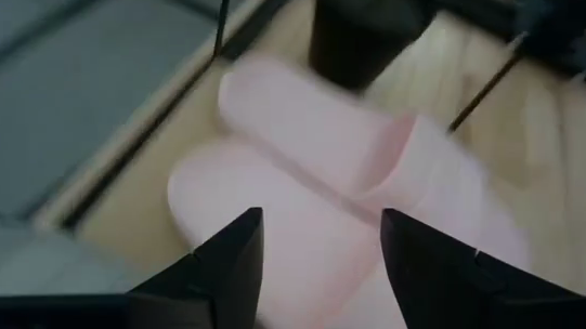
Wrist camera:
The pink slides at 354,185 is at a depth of 0.222m.
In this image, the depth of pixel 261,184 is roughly 0.226m.
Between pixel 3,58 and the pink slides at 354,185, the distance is 1.630m.
